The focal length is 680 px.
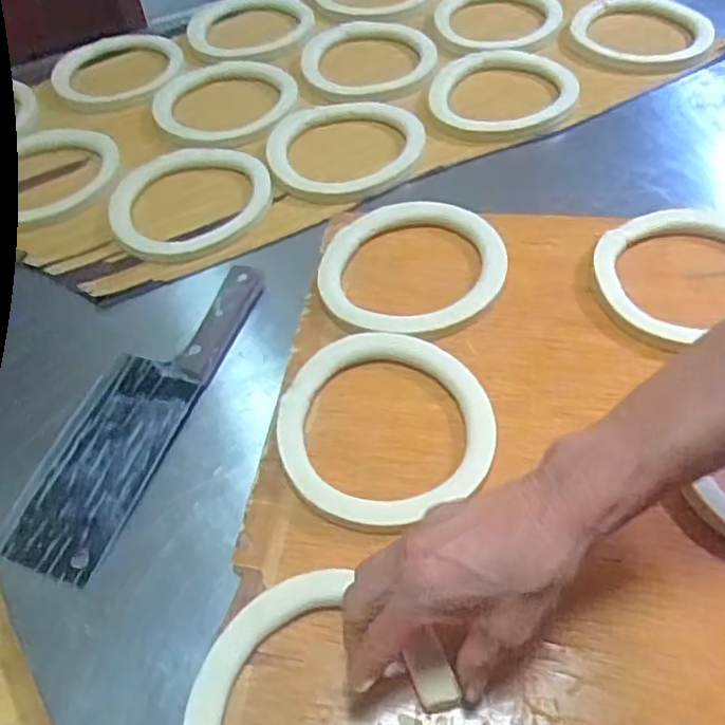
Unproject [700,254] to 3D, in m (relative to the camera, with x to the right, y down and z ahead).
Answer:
(0.289, -0.093, 0.585)

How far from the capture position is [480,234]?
2.017 feet

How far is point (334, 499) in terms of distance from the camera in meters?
0.451

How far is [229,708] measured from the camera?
0.387 m

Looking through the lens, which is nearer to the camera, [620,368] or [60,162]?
[620,368]

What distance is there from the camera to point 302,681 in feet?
1.298

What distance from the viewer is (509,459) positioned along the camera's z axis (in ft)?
1.550

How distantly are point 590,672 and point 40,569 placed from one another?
0.353m

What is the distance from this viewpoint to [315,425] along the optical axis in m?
0.502

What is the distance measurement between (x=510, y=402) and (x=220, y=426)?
220mm

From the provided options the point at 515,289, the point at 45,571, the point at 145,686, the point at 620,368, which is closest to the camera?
the point at 145,686

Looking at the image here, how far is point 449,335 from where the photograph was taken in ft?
1.778

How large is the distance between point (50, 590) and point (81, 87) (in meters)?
0.651

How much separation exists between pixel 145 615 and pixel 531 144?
1.833ft

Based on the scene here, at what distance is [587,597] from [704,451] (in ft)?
0.474

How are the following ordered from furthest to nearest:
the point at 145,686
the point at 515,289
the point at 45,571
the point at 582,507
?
1. the point at 515,289
2. the point at 45,571
3. the point at 145,686
4. the point at 582,507

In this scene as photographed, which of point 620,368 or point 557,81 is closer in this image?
point 620,368

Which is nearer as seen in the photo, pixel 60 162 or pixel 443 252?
pixel 443 252

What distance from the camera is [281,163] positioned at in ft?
2.250

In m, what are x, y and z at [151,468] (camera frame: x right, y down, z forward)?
(-0.153, 0.077, 0.495)

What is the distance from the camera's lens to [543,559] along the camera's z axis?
1.020 ft

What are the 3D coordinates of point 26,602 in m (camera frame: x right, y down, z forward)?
(-0.219, 0.157, 0.445)

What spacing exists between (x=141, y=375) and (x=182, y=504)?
120mm
